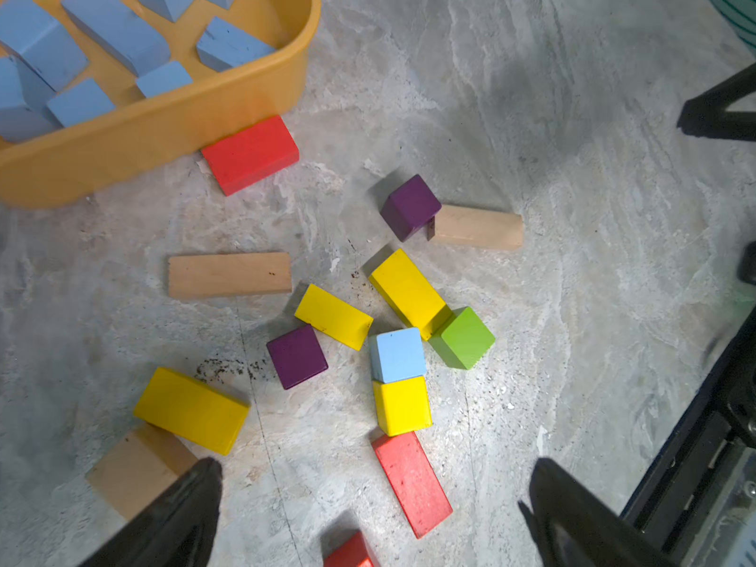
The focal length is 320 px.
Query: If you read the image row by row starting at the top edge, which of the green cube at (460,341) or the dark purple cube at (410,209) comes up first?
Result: The dark purple cube.
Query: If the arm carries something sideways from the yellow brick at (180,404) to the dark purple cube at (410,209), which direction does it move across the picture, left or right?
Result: Right.
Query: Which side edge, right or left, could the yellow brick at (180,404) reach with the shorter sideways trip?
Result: Left.
